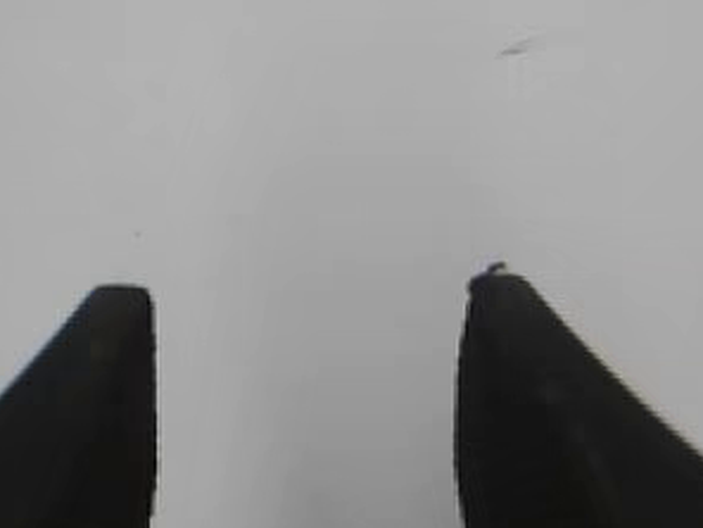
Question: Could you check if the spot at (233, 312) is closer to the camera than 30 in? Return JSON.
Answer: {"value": true}

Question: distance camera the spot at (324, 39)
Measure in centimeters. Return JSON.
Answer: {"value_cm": 38.2}

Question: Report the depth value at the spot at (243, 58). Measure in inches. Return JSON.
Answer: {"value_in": 14.9}

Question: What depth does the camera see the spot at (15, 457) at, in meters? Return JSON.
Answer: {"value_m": 0.086}

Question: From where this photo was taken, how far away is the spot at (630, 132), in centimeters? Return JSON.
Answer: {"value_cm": 36.9}

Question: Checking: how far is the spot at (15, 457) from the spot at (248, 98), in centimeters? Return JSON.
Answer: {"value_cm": 29.3}

